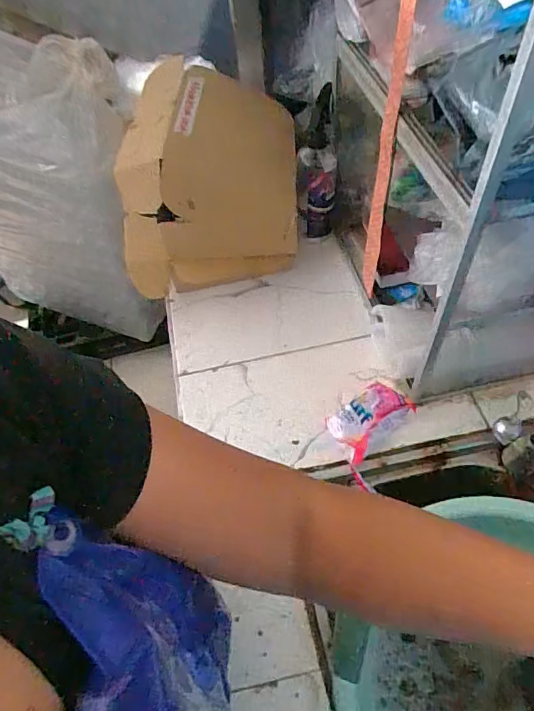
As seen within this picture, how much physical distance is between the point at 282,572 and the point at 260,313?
0.517 metres

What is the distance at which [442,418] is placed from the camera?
648 mm

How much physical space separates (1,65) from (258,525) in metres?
1.355

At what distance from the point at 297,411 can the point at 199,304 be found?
0.867ft

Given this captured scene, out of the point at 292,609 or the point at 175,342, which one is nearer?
the point at 292,609

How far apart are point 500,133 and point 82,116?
3.721ft

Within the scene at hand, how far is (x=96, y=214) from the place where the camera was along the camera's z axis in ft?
4.132

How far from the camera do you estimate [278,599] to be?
1.740ft

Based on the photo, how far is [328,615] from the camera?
20.35 inches

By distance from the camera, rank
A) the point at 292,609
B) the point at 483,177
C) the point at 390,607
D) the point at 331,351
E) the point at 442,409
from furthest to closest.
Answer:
the point at 331,351 > the point at 442,409 > the point at 292,609 > the point at 483,177 > the point at 390,607

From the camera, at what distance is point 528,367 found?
25.94 inches

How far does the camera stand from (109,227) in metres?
1.289

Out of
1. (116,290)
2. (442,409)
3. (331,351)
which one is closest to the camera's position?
(442,409)

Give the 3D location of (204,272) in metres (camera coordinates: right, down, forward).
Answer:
(-0.099, -0.131, 0.756)

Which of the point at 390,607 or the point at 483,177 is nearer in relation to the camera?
the point at 390,607

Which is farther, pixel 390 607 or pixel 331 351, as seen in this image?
pixel 331 351

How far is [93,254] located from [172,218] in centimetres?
81.0

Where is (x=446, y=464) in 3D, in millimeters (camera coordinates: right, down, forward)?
(233, 142, 625)

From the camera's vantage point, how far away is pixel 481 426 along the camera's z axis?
2.075ft

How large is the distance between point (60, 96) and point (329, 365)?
39.81 inches

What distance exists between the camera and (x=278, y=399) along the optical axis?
2.228 ft

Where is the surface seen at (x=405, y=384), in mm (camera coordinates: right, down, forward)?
(190, 40, 658)

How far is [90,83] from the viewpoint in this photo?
1.180m
